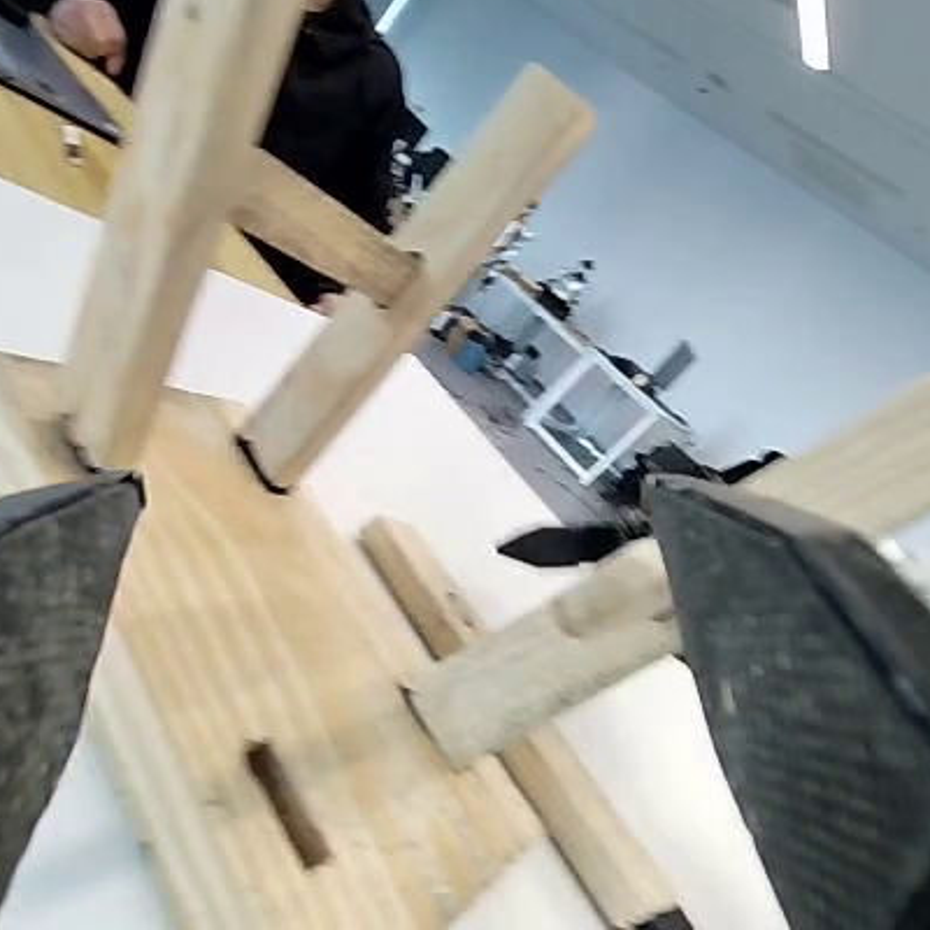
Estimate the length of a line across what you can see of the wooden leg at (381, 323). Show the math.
Physical size ≈ 20.7 cm
Edges: (263, 473), (567, 90)
Apparent size = √((567 − 263)² + (473 − 90)²) = 489 px
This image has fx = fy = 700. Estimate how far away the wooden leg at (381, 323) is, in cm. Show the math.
Depth = focal length × physical size / apparent size = 700 × 20.7 / 489 = 29.6 cm
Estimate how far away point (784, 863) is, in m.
0.067
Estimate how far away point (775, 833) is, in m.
0.068
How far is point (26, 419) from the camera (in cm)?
24.6
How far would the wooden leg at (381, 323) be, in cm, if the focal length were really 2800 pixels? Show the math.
Depth = focal length × physical size / apparent size = 2800 × 20.7 / 489 = 118.5 cm
